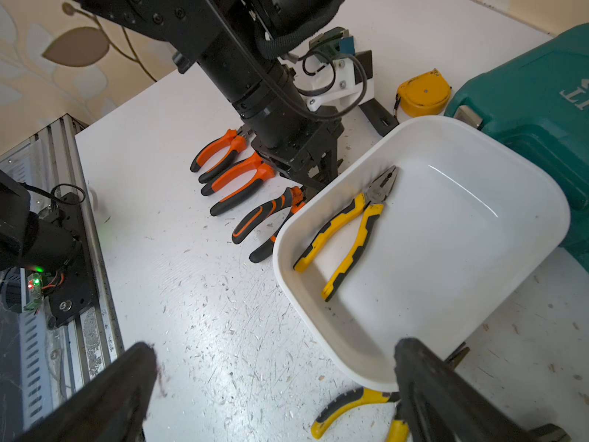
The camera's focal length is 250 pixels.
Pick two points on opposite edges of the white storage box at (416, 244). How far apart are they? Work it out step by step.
Actual size ≈ 24.3 cm
Edge pixels: (314, 337), (517, 154)
Size in pixels = √((517 − 314)² + (337 − 154)²) = 273 px
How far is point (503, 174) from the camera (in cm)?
24.3
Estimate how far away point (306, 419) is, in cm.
24.1
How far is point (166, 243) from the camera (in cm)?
35.2
